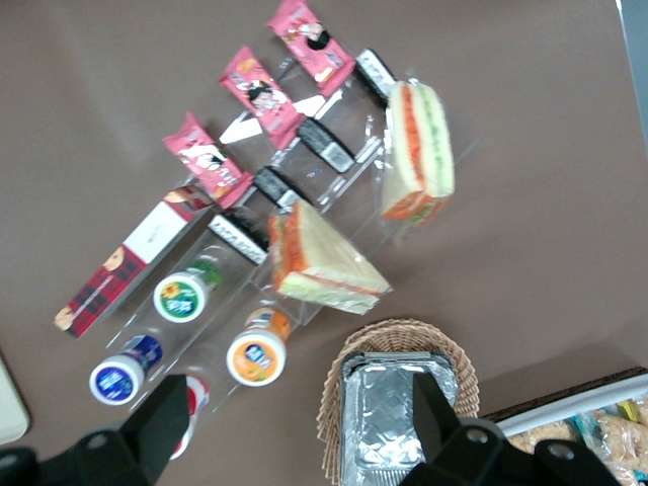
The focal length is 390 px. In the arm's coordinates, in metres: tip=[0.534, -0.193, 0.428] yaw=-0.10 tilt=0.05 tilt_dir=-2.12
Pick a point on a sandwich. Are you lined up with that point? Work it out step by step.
Sandwich: at (320, 268)
Where the gripper would land: (322, 268)
Error right in the image ≈ -0.002 m
Error up in the image ≈ 0.000 m
Image right, in the arm's axes = (cos(yaw), sin(yaw)) = (cos(-0.10), sin(-0.10)) = (0.995, -0.100)
Image up, in the arm's axes = (-sin(yaw), cos(yaw)) = (0.100, 0.995)
Move = error right × image right + error up × image up = -0.002 × (0.995, -0.100) + 0.000 × (0.100, 0.995) = (-0.002, 0.000) m
Goal = tip + move = (0.534, -0.193) + (-0.002, 0.000) = (0.532, -0.193) m
Distance to move = √((-0.002)² + 0.000²) = 0.002 m
Lined up (within 0.02 m)? 0.002 < 0.02, so yes
